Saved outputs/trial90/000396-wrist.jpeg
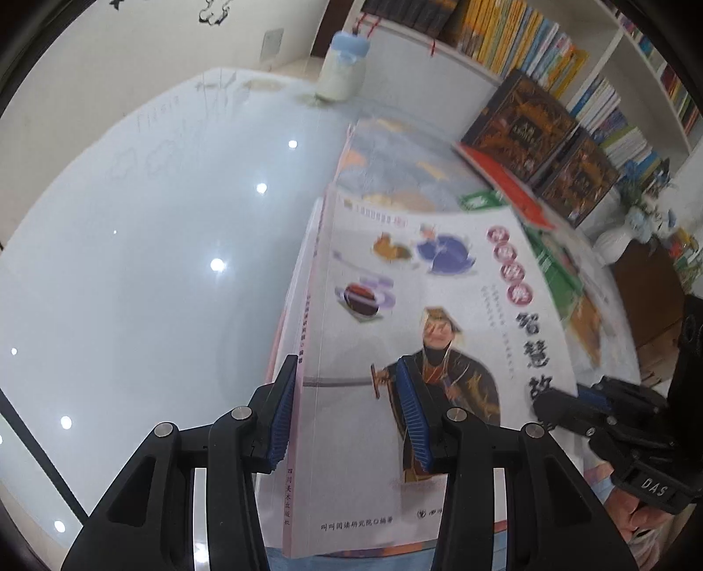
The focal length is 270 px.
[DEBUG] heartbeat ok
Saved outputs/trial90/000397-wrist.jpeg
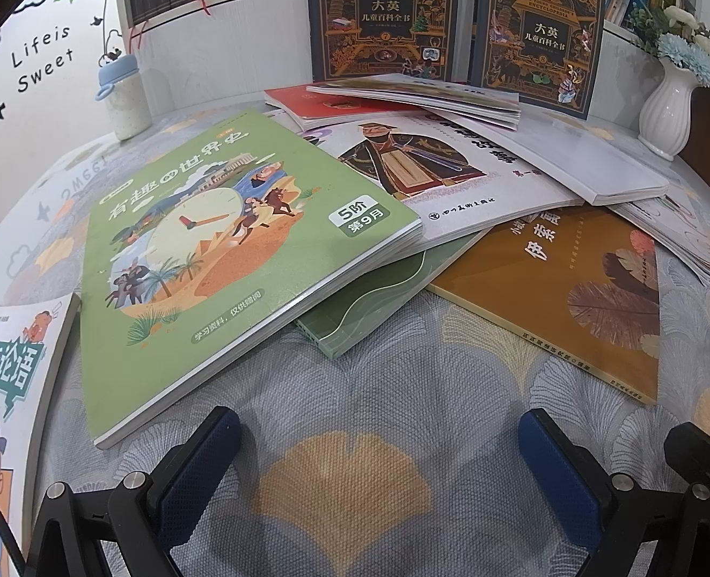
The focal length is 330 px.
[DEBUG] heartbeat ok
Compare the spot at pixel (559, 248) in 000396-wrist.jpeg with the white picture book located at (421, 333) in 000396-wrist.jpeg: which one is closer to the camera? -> the white picture book located at (421, 333) in 000396-wrist.jpeg
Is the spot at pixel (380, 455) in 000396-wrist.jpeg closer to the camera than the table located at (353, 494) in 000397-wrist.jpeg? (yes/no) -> no
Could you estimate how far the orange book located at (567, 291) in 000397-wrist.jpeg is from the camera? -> 13.2 centimetres
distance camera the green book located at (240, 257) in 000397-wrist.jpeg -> 13.6 centimetres
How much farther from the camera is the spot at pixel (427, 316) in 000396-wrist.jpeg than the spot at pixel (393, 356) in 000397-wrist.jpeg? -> 4.1 centimetres
